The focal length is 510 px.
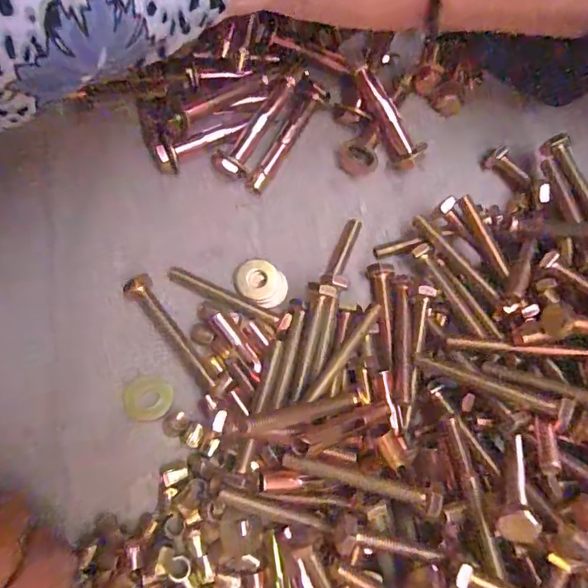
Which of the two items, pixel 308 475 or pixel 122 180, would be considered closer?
pixel 308 475

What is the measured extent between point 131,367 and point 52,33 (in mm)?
148

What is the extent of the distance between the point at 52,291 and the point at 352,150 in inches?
6.42

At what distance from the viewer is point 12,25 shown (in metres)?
0.123

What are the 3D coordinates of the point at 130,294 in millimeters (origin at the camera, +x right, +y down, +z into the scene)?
(-77, 0, 237)

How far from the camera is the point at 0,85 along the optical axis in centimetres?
13.5

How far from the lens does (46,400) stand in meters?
0.226

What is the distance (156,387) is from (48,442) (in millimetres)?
51

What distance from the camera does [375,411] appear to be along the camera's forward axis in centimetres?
21.4

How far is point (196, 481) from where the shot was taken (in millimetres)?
221

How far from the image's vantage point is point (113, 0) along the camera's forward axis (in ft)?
0.447

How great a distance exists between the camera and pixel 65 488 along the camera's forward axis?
22.3cm

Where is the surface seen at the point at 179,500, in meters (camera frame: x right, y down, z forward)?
(-0.049, 0.089, 0.217)

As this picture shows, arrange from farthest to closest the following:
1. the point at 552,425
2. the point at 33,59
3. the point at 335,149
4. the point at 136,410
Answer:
the point at 335,149, the point at 136,410, the point at 552,425, the point at 33,59

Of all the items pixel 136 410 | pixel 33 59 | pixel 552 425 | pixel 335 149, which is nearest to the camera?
pixel 33 59

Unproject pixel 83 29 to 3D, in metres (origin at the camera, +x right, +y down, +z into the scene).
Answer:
(-0.056, -0.071, 0.135)

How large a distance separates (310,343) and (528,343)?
0.094m

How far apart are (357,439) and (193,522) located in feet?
0.262

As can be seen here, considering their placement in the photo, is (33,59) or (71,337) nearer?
(33,59)

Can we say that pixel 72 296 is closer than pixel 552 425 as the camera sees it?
No

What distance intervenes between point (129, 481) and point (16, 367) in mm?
71

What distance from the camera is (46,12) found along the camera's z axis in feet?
0.416

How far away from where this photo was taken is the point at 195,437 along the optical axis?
0.226 m
